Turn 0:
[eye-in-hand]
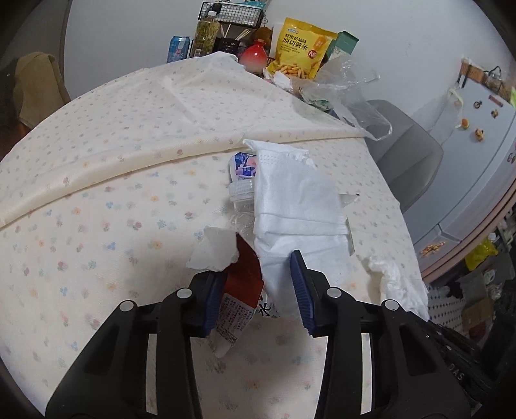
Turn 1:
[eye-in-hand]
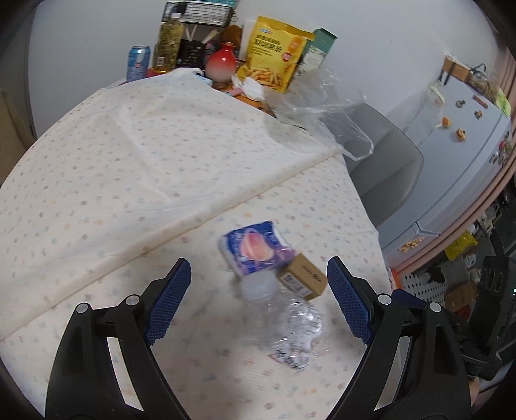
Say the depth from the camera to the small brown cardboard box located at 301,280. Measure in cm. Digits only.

18.3

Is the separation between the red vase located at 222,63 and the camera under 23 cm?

No.

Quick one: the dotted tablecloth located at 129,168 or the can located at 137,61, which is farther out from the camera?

can

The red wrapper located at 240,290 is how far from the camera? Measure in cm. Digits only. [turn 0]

10.2

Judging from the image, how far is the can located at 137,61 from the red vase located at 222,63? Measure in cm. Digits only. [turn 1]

27.1

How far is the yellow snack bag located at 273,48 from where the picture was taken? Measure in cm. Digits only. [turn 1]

50.5

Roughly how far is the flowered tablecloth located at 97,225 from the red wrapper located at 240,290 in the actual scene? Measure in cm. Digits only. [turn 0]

13.1

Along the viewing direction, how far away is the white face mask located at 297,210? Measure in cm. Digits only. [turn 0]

13.3

